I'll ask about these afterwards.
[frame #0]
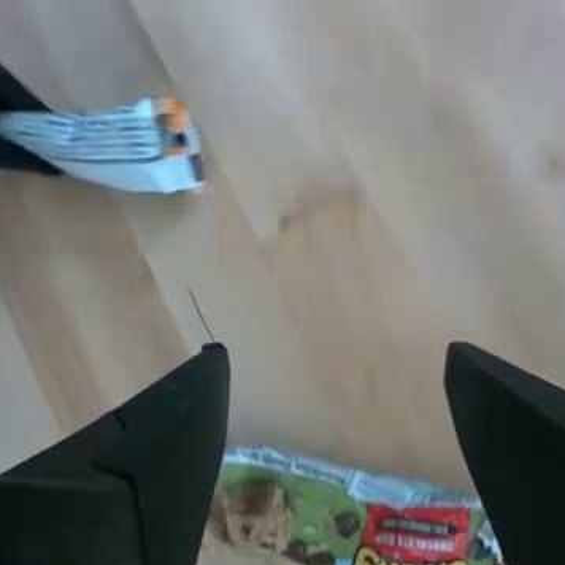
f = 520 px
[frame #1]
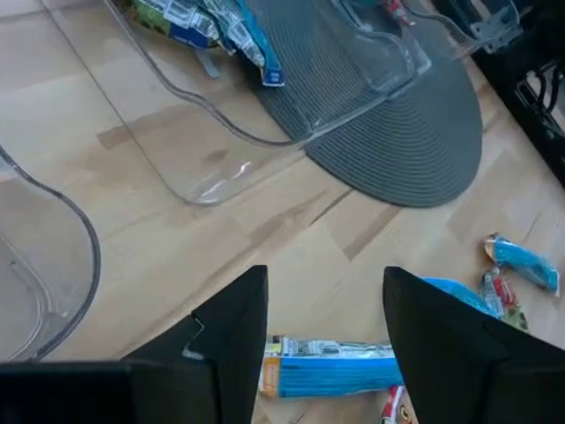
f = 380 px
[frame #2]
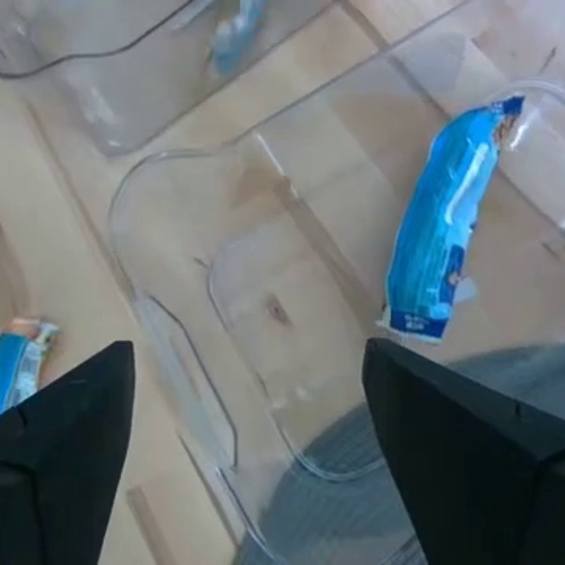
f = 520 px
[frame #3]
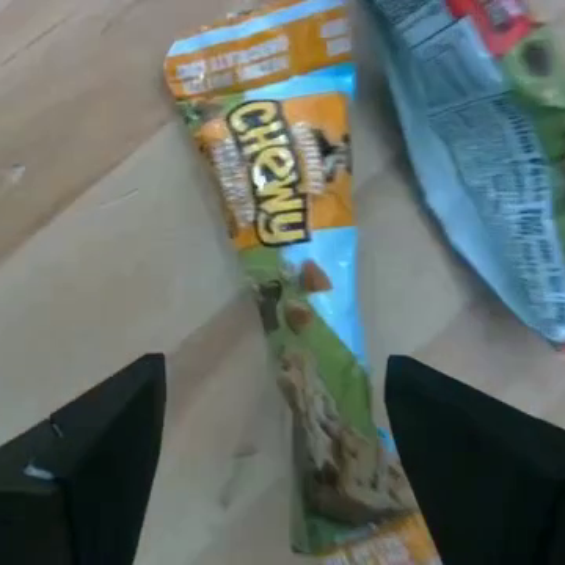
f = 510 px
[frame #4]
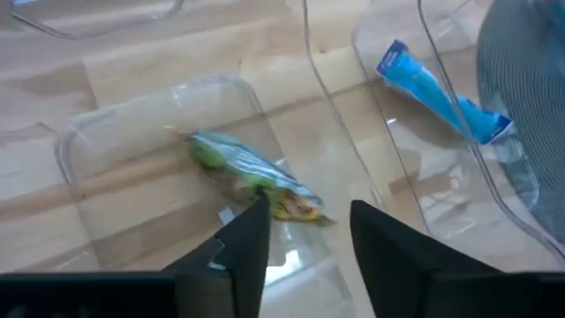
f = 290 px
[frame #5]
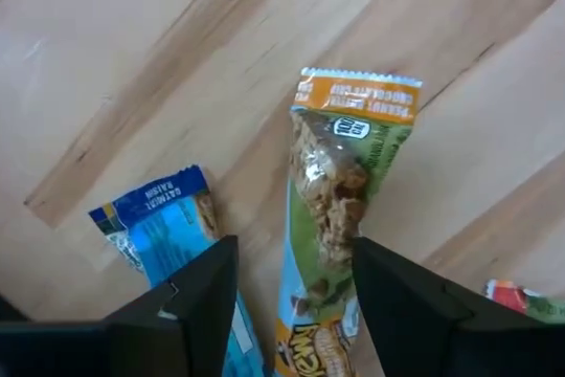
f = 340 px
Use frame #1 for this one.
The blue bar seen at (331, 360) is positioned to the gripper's right.
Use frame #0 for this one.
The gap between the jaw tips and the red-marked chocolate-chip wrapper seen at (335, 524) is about 7.1 cm.
